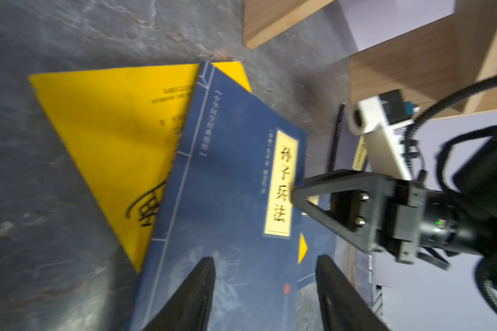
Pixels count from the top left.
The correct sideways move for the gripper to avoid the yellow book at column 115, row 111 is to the right.
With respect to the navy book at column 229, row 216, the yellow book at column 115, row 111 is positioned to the left in the frame.
